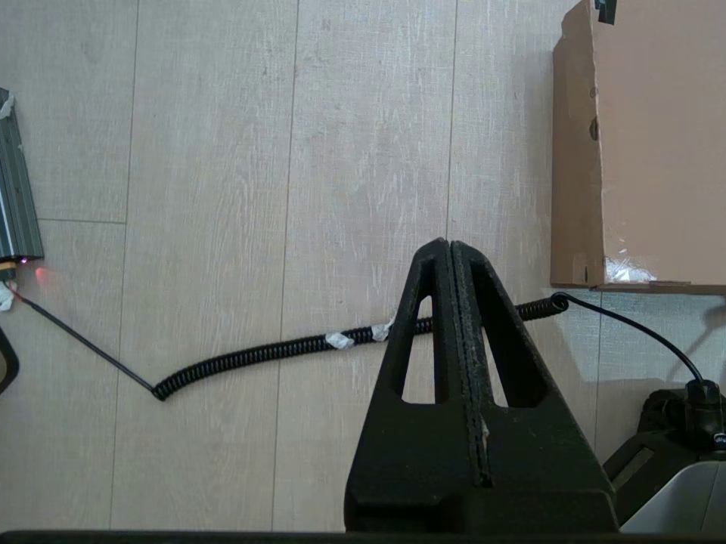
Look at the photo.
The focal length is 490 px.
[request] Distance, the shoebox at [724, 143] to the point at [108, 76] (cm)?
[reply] About 73.5 centimeters.
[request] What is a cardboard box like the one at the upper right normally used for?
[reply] Storing or shipping things
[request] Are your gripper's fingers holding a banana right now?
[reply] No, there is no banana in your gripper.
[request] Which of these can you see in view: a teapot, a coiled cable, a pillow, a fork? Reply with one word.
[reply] Cable
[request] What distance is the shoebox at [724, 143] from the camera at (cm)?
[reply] About 46.3 centimeters.
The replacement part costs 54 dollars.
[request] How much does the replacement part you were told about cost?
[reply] 54 dollars
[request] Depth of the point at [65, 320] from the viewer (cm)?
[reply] About 67.6 centimeters.
